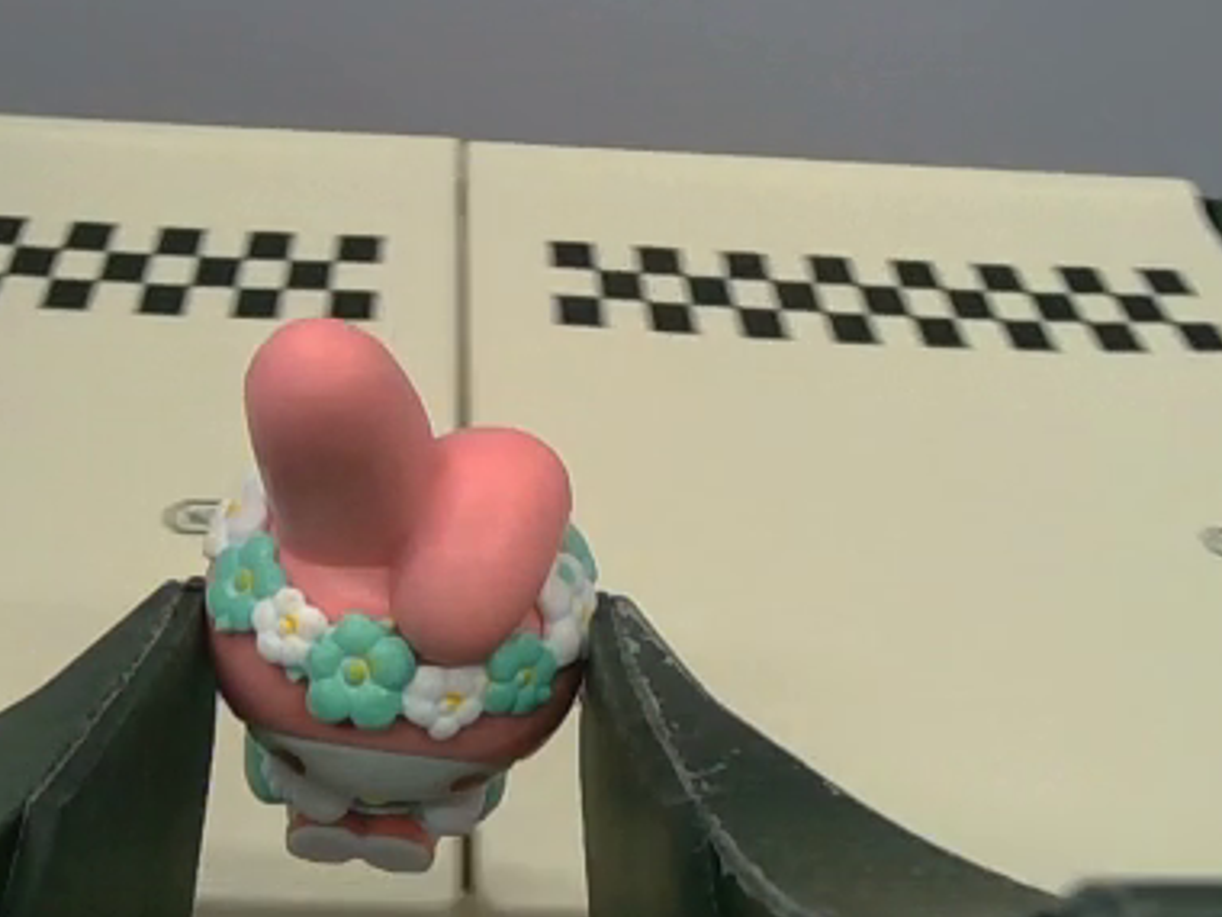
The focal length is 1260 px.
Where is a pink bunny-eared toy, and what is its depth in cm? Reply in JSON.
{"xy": [400, 590], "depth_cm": 12.3}
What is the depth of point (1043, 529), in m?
0.281
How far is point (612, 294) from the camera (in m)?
0.335
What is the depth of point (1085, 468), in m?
0.297
